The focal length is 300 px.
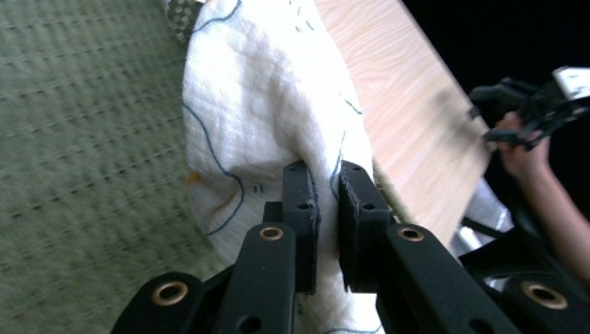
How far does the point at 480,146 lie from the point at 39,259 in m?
0.654

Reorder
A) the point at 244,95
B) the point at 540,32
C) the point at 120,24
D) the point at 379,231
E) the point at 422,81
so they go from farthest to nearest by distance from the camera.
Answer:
the point at 540,32, the point at 422,81, the point at 120,24, the point at 244,95, the point at 379,231

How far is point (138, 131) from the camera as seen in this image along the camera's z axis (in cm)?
24.2

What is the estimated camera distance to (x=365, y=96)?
0.433m

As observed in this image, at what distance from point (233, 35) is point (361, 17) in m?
0.481

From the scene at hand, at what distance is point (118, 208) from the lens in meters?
0.217

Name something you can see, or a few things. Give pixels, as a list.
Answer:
- white cloth [272, 118]

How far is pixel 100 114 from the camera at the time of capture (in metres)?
0.231

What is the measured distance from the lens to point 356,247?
77 mm

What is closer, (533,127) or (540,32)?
(533,127)

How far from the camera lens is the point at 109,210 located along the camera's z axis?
0.699ft

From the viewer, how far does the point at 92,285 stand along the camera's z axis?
19.4 cm

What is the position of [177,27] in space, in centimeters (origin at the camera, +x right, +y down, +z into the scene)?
(-11.1, -13.2, 28.3)

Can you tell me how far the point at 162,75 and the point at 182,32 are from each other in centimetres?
4.9

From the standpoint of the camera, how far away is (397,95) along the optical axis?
1.578 ft

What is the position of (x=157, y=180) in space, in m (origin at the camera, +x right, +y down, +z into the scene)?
(-0.108, 0.010, 0.237)

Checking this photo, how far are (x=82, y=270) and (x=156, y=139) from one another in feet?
0.351

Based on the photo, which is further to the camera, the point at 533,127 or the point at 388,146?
the point at 533,127
